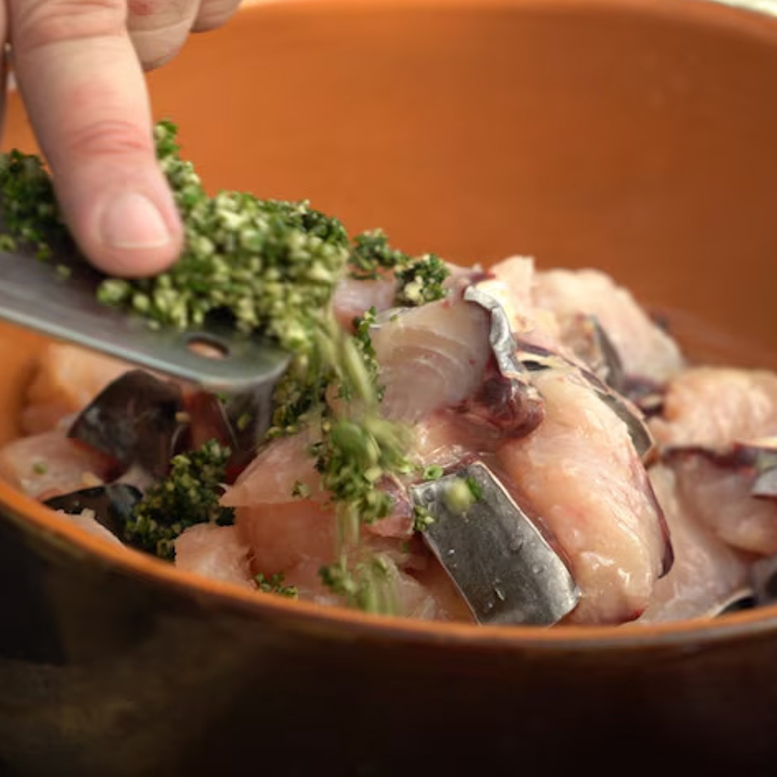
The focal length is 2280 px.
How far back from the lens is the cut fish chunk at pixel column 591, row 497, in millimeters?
It's 415 millimeters away.

